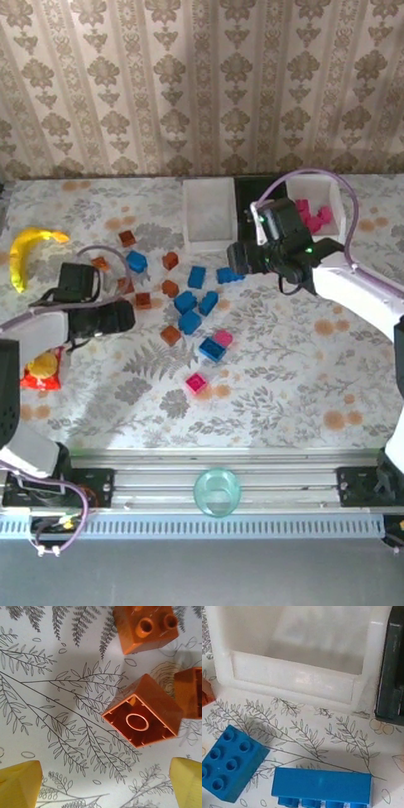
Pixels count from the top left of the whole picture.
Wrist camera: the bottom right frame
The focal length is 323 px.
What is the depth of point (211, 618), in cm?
21.3
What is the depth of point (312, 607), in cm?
28.6
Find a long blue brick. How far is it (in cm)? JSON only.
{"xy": [322, 787], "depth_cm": 20.4}
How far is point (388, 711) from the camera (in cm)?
20.9
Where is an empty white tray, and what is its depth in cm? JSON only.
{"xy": [244, 658], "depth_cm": 22.6}
